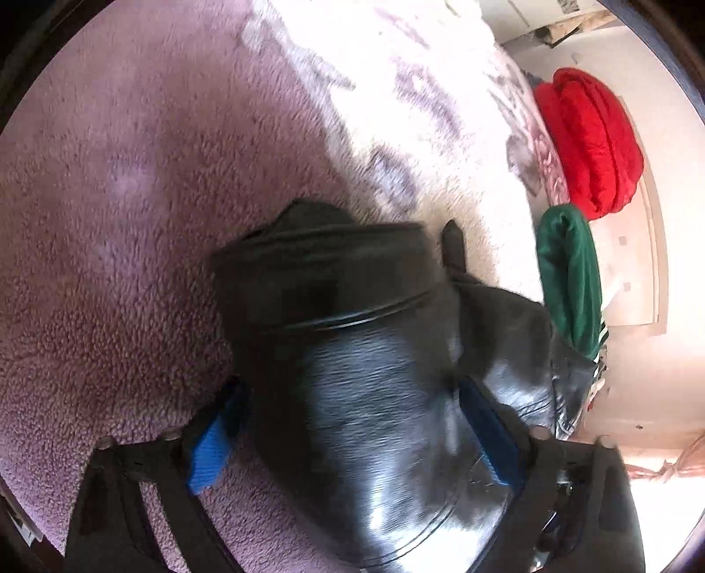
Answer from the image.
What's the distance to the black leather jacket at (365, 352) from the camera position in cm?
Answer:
10.1
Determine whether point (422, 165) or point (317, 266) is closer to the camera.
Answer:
point (317, 266)
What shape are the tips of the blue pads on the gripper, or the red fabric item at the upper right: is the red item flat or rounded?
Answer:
Rounded and bulky
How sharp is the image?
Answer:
The image is somewhat soft, with blur on the black item and the gripper jaws.
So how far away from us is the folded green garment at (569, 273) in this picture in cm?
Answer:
32.2
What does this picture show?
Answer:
A gripper's two jaws reach toward a shiny black leather-like item on a fuzzy purple and cream surface, with red and green fabric items in the background.
